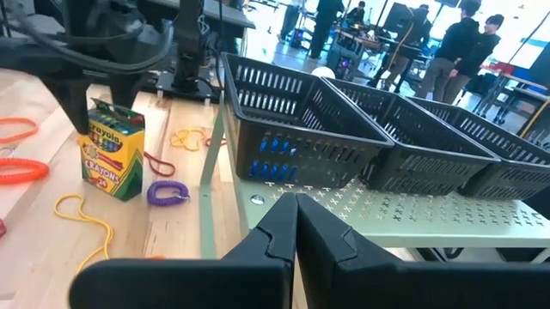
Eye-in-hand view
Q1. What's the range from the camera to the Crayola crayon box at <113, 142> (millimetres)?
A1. 309 millimetres.

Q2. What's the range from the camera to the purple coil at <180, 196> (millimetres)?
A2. 376 millimetres.

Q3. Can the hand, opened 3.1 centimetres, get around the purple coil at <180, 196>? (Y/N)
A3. N.

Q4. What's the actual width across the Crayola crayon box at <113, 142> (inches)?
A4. 3.0 inches.

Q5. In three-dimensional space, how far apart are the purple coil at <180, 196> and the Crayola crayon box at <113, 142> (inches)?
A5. 4.4 inches.

